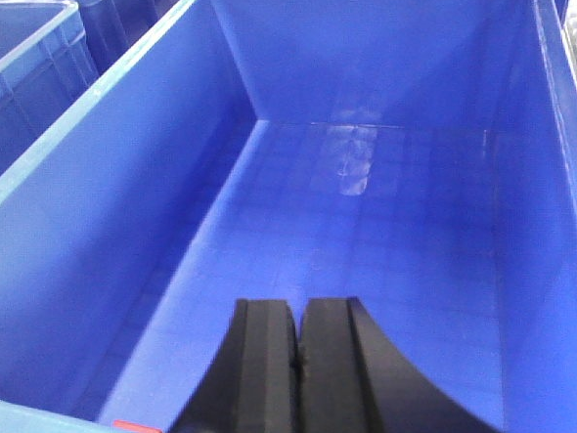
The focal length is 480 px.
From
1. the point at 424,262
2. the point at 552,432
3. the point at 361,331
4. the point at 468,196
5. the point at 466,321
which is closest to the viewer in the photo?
the point at 361,331

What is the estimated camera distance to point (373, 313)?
0.403 metres

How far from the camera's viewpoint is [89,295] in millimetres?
382

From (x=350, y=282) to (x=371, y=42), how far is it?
0.877 feet

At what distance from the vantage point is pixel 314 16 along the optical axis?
517 millimetres

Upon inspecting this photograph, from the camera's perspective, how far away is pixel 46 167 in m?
0.331

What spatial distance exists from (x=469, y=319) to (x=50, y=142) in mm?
341

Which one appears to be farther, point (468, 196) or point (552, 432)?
point (468, 196)

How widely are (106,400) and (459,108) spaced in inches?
17.93

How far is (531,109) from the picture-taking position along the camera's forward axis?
0.366 metres

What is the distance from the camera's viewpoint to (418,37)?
50.4 cm

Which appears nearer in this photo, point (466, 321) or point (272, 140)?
point (466, 321)

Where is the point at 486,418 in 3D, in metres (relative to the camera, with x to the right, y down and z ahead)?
(0.135, 0.138, 0.336)

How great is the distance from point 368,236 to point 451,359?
0.139 meters

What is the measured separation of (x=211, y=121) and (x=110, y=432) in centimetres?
40.7

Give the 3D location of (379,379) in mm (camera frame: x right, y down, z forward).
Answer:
(15, 27, 83)

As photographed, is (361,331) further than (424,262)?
No

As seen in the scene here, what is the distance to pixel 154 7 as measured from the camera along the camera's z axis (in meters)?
0.665

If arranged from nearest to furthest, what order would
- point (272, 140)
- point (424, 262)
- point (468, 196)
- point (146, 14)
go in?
point (424, 262) < point (468, 196) < point (272, 140) < point (146, 14)

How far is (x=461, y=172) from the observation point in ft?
1.679

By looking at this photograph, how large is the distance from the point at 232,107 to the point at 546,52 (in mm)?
356

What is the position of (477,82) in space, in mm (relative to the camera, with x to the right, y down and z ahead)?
(204, -145, 519)

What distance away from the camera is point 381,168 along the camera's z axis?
53.3 cm
